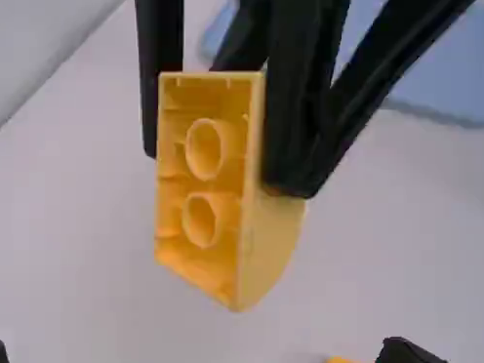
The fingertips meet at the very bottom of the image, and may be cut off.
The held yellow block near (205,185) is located 1.7 in from the end effector's fingertips.
